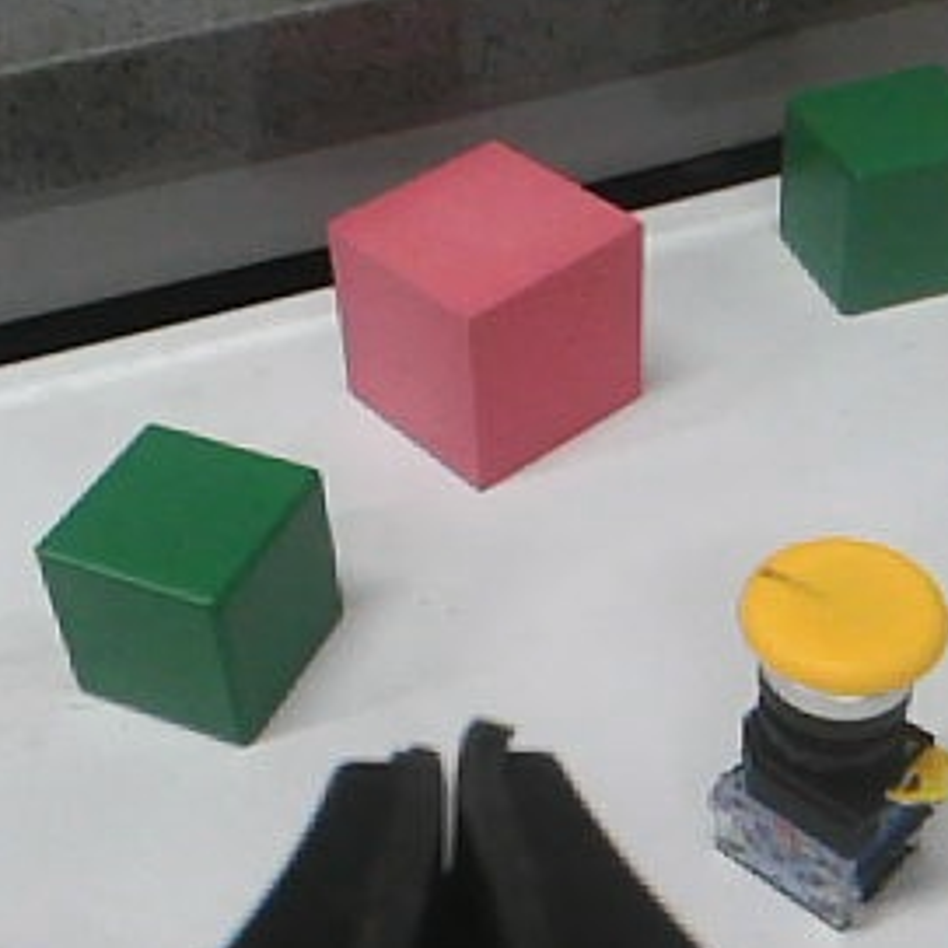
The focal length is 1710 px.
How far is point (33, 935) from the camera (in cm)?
36.7
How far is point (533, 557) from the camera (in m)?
0.441
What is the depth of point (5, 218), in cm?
49.6
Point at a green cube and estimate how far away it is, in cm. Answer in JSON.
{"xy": [187, 568], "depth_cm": 37.6}
